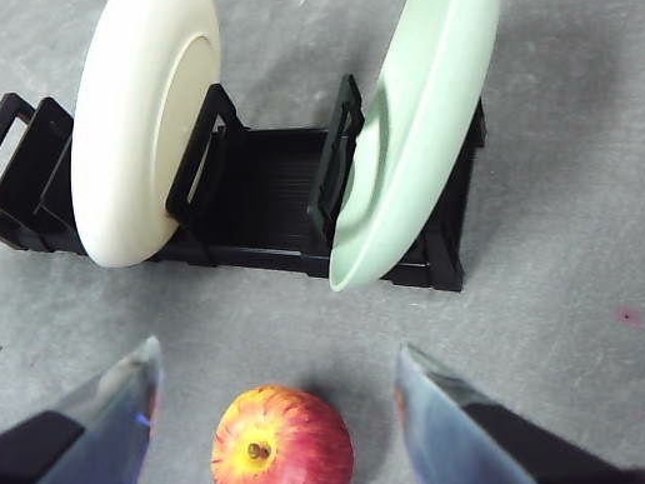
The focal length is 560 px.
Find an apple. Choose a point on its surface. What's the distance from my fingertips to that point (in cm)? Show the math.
Where the fingertips would meet: at (278, 358), depth ~ 13.4 cm
Apple: at (283, 450), depth ~ 27.1 cm
Forward = object depth - fingertip depth = 27.1 - 13.4 = 13.7 cm
Right of the fingertips ~ 0.2 cm
Down from the fingertips ~ 7.1 cm
Distance = sqrt(forward**2 + right**2 + down**2) = sqrt(13.7**2 + 0.2**2 + 7.1**2) = 15.4 cm
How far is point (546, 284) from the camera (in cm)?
32.0
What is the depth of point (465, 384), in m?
0.110
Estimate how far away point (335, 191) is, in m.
0.362
